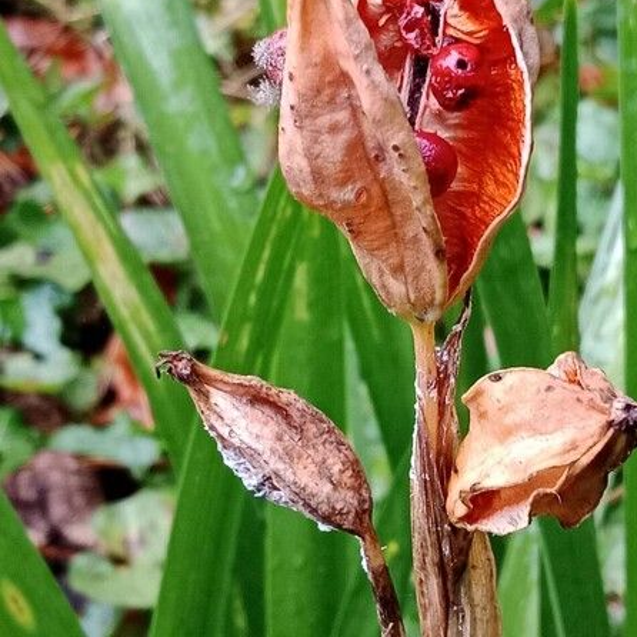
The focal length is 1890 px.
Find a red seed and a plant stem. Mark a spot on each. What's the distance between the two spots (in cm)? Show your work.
Red seed: pixel (456, 74), depth ≈ 24.8 cm
Plant stem: pixel (426, 489), depth ≈ 24.9 cm
Gap across the image ≈ 5.5 cm
Depth gap = 24.9 − 24.8 = 0.1 cm
Distance = √(gap across the image² + depth gap²) = √(5.5² + 0.1²) = 5.5 cm
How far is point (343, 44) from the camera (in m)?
0.23
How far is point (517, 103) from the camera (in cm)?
24.9
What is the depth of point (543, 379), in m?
0.24
